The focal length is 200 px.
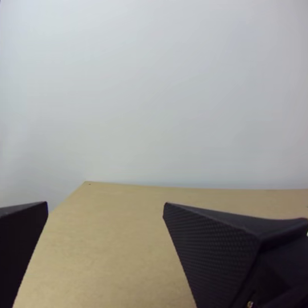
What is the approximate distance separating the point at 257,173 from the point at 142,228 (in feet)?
1.430

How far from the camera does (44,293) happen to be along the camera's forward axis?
170 millimetres

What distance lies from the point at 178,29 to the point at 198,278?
611mm

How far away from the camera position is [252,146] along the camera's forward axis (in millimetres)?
569

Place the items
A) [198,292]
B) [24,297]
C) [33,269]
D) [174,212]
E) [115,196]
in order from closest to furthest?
[198,292]
[174,212]
[24,297]
[33,269]
[115,196]

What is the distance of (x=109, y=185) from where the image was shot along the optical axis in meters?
0.569

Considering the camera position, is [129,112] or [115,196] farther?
[129,112]

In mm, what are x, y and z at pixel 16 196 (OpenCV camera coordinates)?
(-518, 171, 613)

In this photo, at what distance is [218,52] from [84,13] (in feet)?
1.436

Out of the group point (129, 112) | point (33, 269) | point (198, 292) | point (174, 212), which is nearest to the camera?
point (198, 292)

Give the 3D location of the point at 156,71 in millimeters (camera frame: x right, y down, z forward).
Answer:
(15, -234, 532)

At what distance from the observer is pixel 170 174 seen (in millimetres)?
584

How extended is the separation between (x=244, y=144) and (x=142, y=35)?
17.44 inches

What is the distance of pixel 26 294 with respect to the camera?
15.7 cm

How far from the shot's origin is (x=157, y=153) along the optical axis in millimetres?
573

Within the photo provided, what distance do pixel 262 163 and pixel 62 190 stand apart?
0.668 metres

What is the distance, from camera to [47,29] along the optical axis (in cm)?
50.4

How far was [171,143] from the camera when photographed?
1.863 ft

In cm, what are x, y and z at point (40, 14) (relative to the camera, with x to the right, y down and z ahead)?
(-36.8, -51.8, 49.1)

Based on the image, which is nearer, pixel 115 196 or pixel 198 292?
pixel 198 292

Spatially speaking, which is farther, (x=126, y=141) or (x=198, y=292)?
(x=126, y=141)

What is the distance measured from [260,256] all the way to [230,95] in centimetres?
57.3

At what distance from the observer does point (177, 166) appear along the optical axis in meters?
0.580
